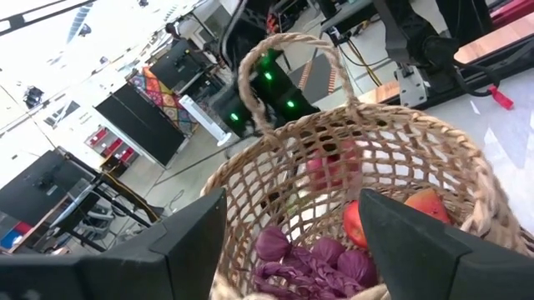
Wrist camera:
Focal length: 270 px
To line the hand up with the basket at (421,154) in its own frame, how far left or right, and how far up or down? 18 cm to the right and 6 cm down
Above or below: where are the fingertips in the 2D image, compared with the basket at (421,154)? Below
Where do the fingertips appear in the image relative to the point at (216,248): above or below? Above
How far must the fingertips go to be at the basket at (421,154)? Roughly 29 cm
